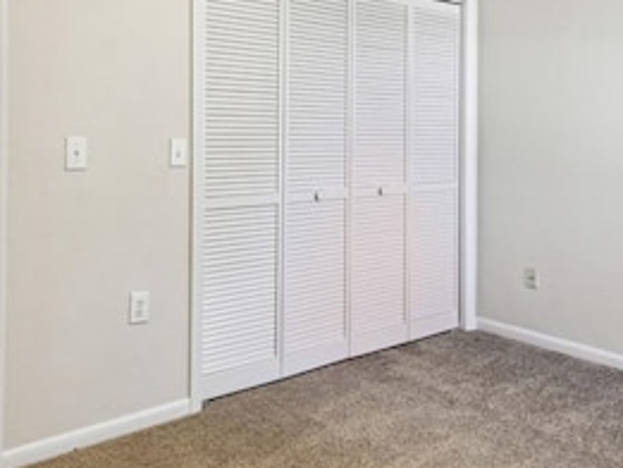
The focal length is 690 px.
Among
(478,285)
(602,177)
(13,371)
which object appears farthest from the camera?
(478,285)

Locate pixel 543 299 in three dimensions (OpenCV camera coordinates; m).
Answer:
(1.27, 0.34, 3.80)

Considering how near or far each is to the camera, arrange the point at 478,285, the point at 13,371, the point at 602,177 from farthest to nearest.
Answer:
the point at 478,285 > the point at 602,177 > the point at 13,371

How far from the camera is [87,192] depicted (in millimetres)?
2614

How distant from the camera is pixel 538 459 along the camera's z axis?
2609 millimetres

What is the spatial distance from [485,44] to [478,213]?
1.00 meters

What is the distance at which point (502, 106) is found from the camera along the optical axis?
387 cm

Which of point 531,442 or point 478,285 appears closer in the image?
point 531,442

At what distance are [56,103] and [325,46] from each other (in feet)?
4.47

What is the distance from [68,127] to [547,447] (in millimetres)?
2143

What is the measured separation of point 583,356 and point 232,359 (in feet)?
5.92

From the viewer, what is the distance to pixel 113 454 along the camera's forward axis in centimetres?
267

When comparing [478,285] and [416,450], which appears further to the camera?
[478,285]

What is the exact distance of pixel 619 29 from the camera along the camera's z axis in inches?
128

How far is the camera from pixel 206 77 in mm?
2887

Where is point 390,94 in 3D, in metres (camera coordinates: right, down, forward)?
(0.43, -0.76, 3.62)

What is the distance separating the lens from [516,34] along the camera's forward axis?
3.73 m

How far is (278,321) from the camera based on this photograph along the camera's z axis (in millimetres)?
3329

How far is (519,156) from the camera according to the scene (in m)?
3.82

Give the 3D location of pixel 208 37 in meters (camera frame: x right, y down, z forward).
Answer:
(-0.44, -0.85, 2.89)

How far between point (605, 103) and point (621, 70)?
0.19 metres

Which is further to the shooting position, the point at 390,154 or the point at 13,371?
the point at 390,154

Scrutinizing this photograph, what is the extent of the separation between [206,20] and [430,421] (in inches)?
75.0
